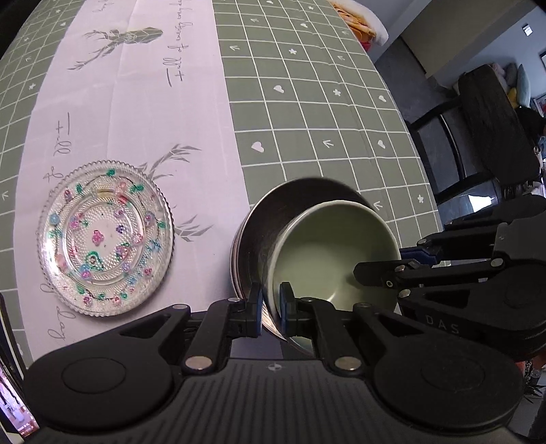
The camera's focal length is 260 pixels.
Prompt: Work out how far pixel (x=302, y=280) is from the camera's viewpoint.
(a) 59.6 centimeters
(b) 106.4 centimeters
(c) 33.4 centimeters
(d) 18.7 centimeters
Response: d

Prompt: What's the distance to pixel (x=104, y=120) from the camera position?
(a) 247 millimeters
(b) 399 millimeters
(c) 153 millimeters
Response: a

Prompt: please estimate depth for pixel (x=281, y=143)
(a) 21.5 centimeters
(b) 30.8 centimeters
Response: b

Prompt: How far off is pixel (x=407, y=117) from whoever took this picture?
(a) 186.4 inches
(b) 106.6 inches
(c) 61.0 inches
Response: c

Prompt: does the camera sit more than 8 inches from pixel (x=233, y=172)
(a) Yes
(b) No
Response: a

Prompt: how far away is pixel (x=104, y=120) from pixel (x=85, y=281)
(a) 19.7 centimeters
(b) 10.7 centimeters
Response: a

